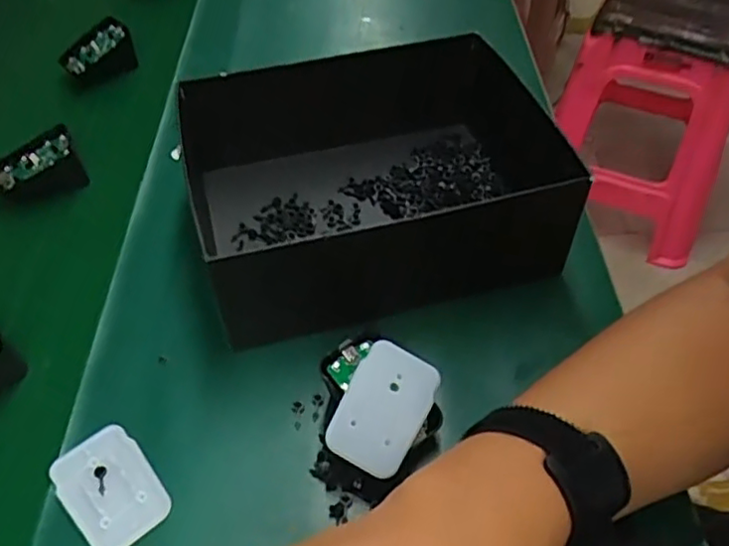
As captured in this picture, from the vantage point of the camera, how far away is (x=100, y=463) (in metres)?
0.36

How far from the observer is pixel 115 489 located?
0.34m

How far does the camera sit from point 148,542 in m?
0.33

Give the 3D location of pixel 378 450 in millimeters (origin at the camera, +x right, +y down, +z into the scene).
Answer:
(8, 92, 336)

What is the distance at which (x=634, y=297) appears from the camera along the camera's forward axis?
1.40 meters

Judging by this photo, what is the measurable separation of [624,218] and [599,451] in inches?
54.14

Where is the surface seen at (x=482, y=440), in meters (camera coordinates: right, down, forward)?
(0.051, 0.073, 0.280)

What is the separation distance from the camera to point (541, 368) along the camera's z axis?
1.303 feet

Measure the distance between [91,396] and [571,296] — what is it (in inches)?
12.14

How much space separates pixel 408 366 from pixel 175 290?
0.18 metres

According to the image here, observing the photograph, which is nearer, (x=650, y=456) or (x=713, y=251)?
(x=650, y=456)

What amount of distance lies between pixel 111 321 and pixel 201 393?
0.08 meters

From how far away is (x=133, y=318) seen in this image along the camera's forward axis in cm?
42.0

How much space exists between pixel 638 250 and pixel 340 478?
1324mm

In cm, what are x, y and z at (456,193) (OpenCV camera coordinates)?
(6.8, -5.9, 47.6)

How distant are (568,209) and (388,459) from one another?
188 millimetres

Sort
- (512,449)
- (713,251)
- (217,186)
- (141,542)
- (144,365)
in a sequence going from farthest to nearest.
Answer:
(713,251)
(217,186)
(144,365)
(141,542)
(512,449)

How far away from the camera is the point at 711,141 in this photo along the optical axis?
130.1 cm

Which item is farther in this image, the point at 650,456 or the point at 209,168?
the point at 209,168

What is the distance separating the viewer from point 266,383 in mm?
394

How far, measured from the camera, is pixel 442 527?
9.29 inches

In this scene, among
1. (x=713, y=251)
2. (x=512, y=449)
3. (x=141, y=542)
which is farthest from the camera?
(x=713, y=251)
